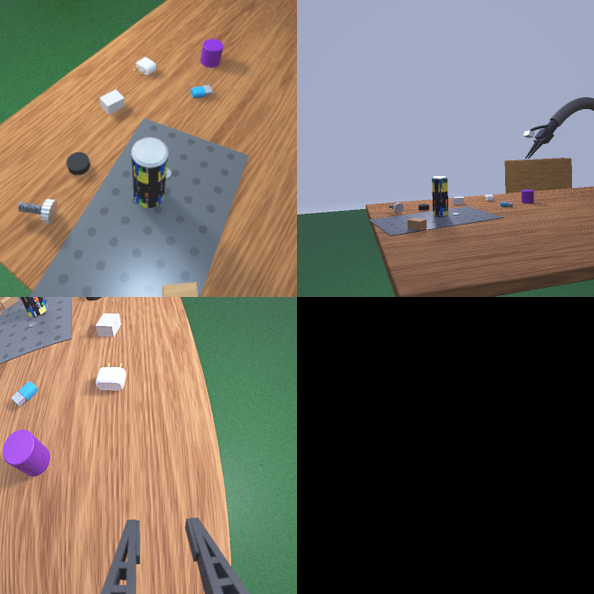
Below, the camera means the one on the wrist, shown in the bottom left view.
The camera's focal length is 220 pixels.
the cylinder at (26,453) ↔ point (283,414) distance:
141.8 centimetres.
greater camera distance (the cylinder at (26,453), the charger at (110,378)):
The charger.
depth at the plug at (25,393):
31.1 centimetres.
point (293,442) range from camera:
114.7 centimetres.
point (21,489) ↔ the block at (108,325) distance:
30.5 centimetres.
